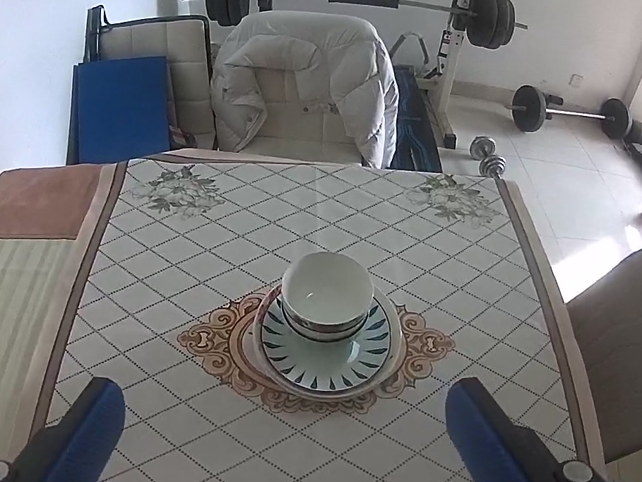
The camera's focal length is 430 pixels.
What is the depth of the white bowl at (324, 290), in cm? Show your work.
True span: about 11.2 cm
Edge pixels: (281, 296), (372, 296)
Span in pixels = 372 - 281 = 91 px
Distance = focal length * true span / span in pixels = 430 * 11.2 / 91 = 52.9 cm
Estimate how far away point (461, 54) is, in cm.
226.4
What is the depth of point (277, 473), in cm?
50.2
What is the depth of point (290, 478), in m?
0.499
